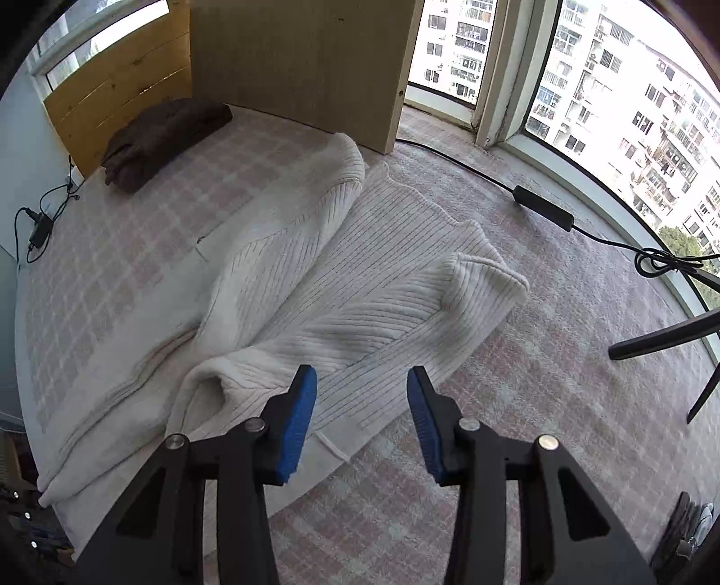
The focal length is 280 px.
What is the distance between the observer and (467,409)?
14.9 centimetres

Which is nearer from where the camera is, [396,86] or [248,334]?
[248,334]

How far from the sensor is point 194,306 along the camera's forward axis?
0.18m

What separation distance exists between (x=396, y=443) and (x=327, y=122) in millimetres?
315

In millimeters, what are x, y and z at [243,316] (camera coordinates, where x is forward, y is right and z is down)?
(167, -76, 12)

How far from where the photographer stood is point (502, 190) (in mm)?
228

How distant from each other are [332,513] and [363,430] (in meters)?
0.06

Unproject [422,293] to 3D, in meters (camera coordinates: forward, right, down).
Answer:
(0.169, 0.038, -0.002)

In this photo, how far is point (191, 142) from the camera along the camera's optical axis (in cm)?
29.4

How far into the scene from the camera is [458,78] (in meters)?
0.27

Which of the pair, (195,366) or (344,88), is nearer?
(195,366)

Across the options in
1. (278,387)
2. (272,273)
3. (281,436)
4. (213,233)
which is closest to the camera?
(281,436)

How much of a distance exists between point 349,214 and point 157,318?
18.1 cm

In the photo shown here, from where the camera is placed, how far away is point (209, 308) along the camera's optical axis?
0.519ft

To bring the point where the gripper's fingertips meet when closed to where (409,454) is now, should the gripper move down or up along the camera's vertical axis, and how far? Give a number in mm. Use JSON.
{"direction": "down", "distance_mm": 54}

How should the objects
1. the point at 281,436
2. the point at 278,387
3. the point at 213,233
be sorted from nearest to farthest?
the point at 281,436
the point at 278,387
the point at 213,233

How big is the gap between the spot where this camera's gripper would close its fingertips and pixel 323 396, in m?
0.04

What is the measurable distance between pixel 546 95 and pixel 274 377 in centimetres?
39.5

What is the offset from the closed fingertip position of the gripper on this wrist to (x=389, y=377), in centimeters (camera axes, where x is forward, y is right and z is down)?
(2.5, 1.5, 1.0)

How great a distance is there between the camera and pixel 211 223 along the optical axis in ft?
0.72

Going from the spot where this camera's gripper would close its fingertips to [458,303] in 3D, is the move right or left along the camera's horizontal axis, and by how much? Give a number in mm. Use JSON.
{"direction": "right", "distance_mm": 58}

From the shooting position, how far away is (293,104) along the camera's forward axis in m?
0.27

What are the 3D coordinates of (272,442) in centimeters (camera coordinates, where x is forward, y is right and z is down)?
(7.1, -2.6, 4.3)

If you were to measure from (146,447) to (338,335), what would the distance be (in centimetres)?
16.9

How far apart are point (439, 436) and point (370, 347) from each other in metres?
0.09

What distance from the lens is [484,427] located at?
73 mm
